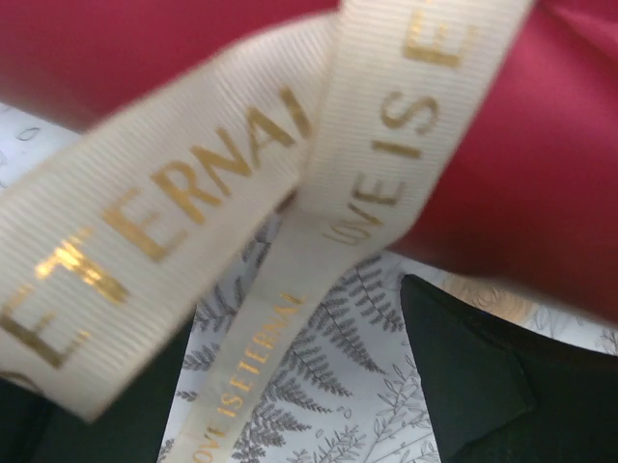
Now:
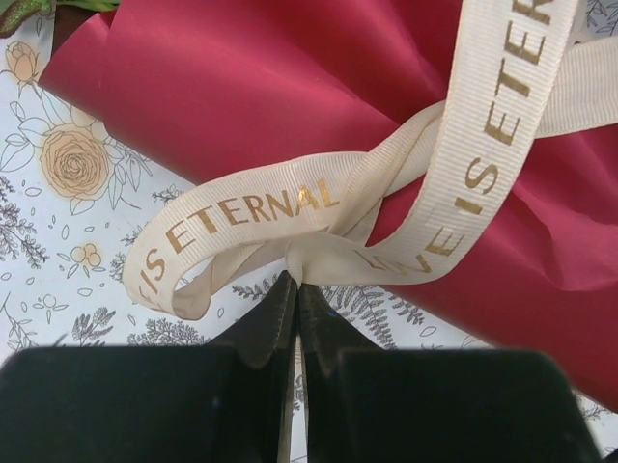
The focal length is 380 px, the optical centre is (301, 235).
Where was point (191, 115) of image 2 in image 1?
out of view
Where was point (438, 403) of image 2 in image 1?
on the gripper
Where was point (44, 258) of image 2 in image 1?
out of view
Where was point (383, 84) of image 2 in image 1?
out of view
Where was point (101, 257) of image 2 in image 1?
out of view
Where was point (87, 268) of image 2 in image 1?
out of view
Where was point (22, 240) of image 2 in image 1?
out of view
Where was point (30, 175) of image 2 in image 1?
out of view
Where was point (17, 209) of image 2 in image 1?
out of view
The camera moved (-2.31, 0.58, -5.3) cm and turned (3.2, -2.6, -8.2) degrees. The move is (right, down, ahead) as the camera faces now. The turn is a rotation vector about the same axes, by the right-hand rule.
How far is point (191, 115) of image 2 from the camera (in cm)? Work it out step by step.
Match in image 1: out of view, so can't triangulate
Depth by eye ≈ 13.2 cm
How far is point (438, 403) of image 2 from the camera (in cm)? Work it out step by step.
Match in image 1: it moves with the camera, so can't triangulate
Depth by eye ≈ 3.1 cm
